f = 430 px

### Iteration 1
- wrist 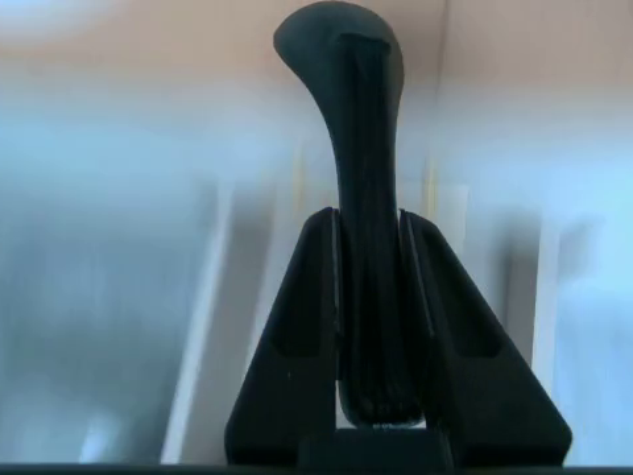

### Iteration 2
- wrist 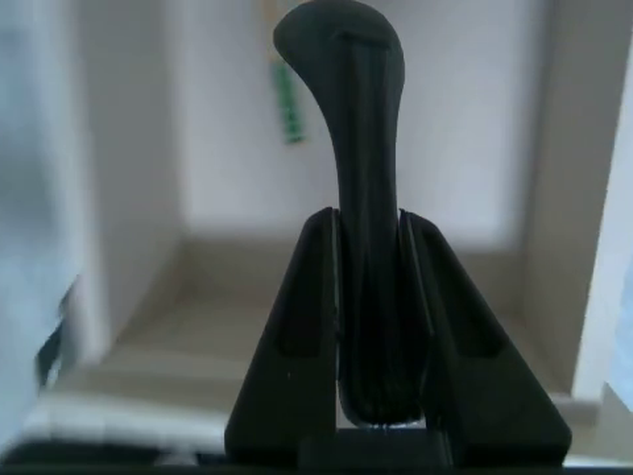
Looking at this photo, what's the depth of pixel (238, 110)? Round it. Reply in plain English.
The distance between the lens and pixel (238, 110) is 16 inches.
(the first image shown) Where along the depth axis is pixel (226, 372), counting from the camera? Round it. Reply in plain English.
The estimated depth of pixel (226, 372) from the camera is 19 inches.
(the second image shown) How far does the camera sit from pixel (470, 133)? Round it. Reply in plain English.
Along the camera's viewing axis, pixel (470, 133) is 15 inches out.
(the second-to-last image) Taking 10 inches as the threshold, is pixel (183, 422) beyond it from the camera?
Yes
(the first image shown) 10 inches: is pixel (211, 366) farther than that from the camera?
Yes
